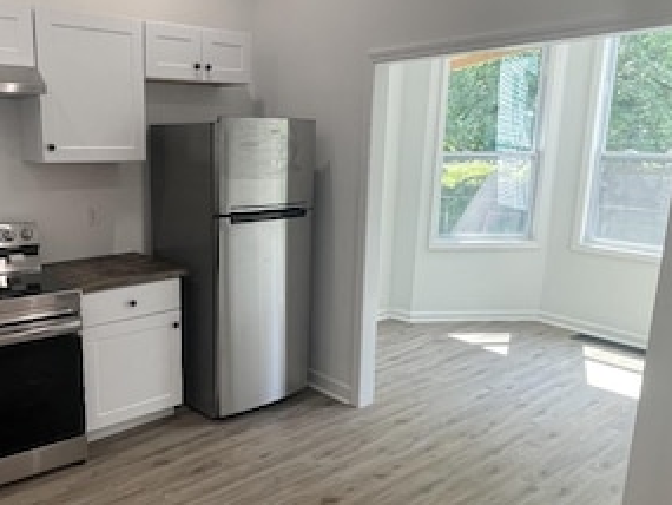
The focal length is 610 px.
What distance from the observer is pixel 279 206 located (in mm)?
3446

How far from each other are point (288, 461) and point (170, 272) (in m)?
1.16

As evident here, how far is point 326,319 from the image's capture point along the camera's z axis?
3857 millimetres

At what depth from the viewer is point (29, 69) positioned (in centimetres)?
275

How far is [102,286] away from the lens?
9.47 feet

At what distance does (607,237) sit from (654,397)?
344 cm

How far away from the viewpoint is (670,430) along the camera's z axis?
228 centimetres

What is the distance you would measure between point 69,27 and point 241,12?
1376mm

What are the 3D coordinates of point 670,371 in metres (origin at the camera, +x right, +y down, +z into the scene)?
(1.09, 0.41, 2.26)

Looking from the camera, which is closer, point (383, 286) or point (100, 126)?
point (100, 126)

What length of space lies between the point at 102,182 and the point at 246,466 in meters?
1.79

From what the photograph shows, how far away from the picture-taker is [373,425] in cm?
355

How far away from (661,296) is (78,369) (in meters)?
2.41

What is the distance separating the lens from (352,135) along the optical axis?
141 inches

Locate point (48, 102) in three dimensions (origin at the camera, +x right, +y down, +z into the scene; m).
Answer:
(-1.44, -0.74, 2.86)

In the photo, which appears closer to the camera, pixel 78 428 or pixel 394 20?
pixel 78 428

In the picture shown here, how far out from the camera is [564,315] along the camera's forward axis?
18.6 feet

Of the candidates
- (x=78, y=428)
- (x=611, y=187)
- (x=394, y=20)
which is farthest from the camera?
(x=611, y=187)

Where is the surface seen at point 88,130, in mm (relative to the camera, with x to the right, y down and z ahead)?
(-1305, -628, 3032)

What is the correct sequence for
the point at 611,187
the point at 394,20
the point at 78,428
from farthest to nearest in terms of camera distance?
1. the point at 611,187
2. the point at 394,20
3. the point at 78,428

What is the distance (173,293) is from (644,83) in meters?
4.02

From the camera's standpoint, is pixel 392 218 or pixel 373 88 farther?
pixel 392 218

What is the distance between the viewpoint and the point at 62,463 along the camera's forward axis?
9.17 ft
